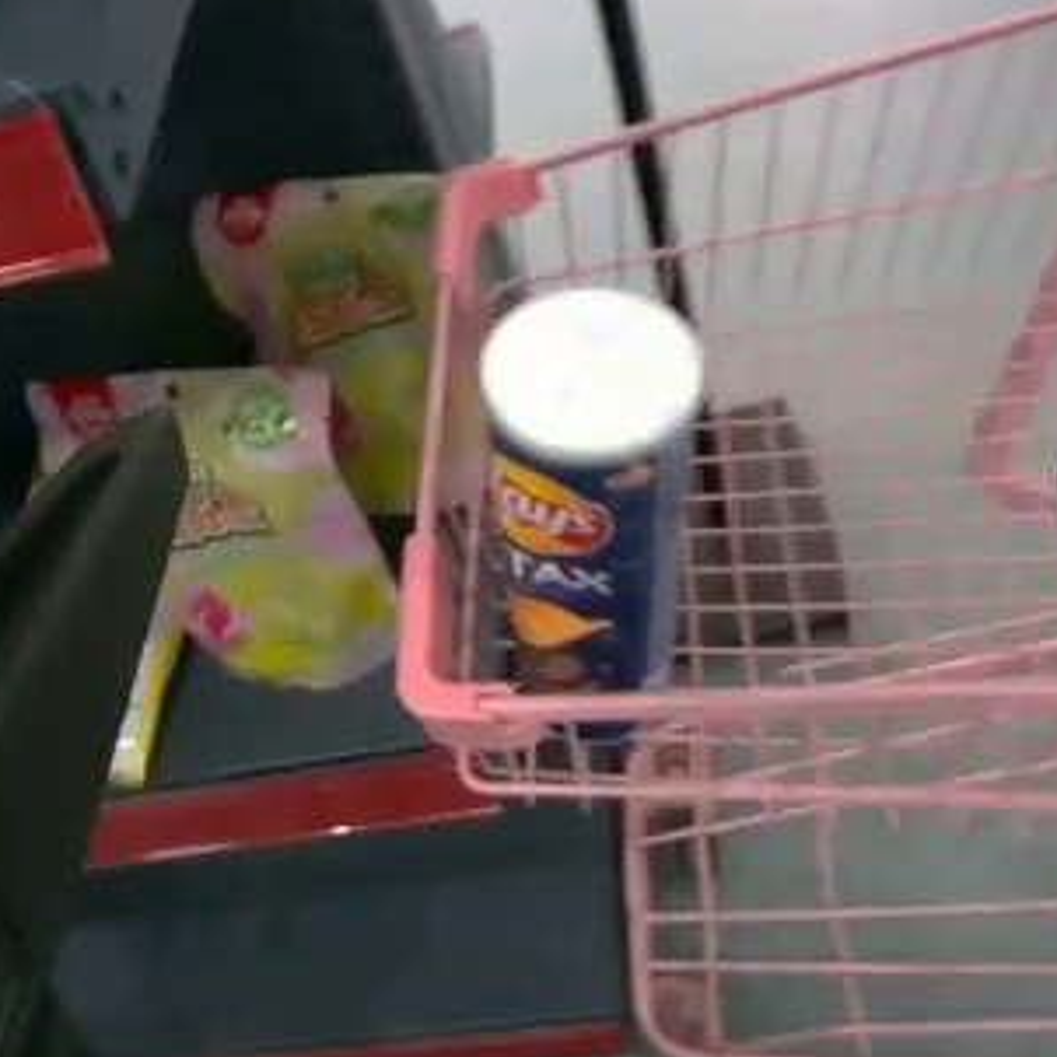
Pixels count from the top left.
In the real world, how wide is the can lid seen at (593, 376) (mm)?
Roughly 68 mm.
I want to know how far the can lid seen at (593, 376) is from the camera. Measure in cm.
Roughly 36.3 cm from the viewpoint.
